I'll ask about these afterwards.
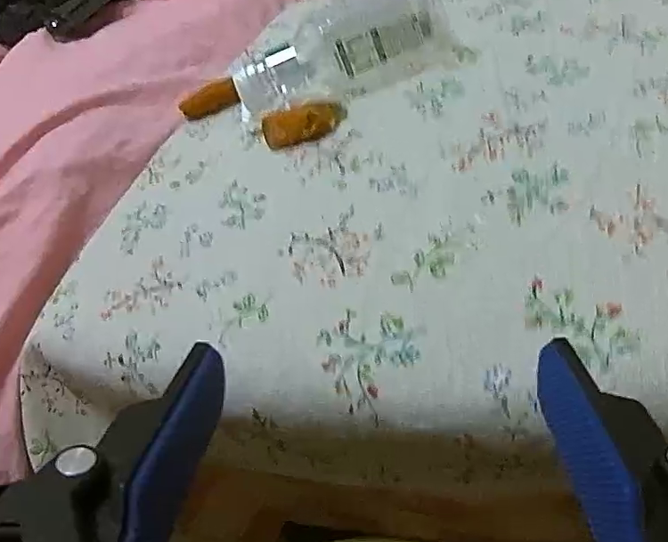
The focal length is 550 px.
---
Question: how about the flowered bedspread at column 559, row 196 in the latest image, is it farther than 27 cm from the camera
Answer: No

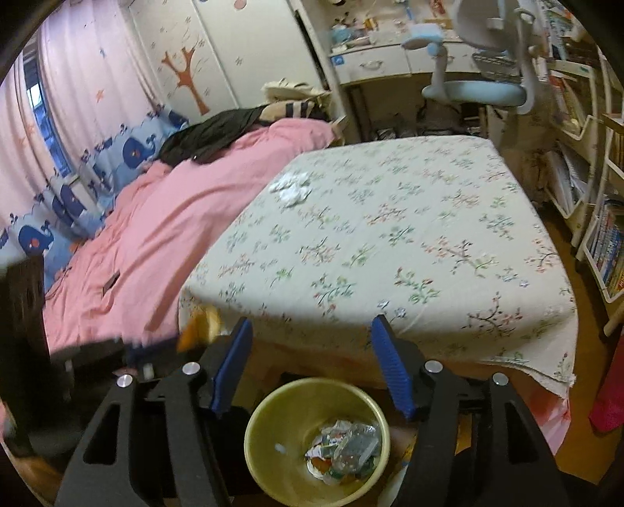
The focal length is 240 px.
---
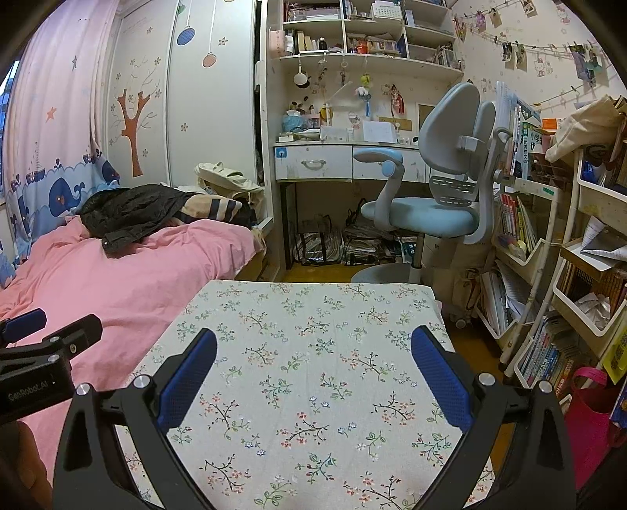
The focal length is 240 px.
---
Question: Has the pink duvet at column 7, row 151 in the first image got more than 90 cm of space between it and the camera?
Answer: No

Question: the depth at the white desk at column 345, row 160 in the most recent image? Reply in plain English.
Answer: 116.5 cm.

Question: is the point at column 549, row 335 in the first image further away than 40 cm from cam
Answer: No

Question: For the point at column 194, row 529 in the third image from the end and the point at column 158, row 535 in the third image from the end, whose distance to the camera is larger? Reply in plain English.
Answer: The point at column 194, row 529 in the third image from the end is deeper.

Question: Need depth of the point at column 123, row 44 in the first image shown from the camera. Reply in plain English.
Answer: Depth: 57.3 cm.

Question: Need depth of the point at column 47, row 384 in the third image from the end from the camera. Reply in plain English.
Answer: 27.5 cm.

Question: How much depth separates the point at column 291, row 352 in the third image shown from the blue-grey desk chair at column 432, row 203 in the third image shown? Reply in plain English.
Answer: The blue-grey desk chair at column 432, row 203 in the third image shown sits 35.9 cm further back.

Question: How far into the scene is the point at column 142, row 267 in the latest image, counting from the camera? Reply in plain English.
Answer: Approximately 50.1 cm.

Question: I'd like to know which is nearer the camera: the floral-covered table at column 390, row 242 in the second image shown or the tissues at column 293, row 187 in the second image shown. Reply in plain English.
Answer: Closer: the floral-covered table

